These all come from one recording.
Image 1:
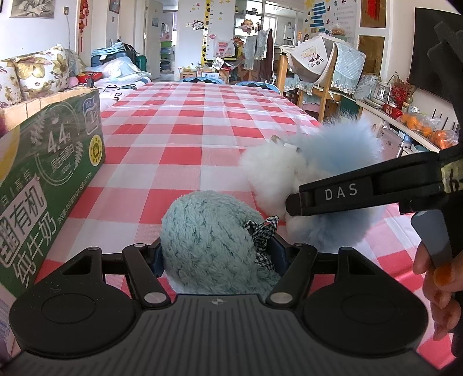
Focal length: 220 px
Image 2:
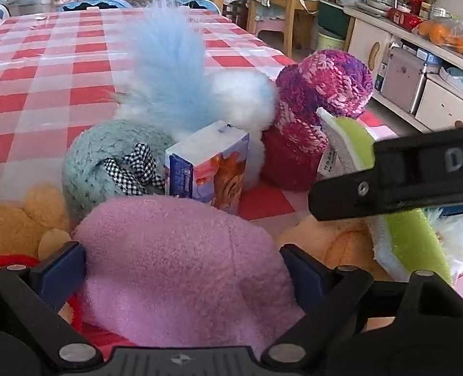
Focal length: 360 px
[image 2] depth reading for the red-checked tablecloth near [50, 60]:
48.1 cm
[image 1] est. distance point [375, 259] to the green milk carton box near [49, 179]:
29.2 cm
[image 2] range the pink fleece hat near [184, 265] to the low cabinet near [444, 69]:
133.5 cm
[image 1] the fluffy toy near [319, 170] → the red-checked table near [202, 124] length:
29.6 cm
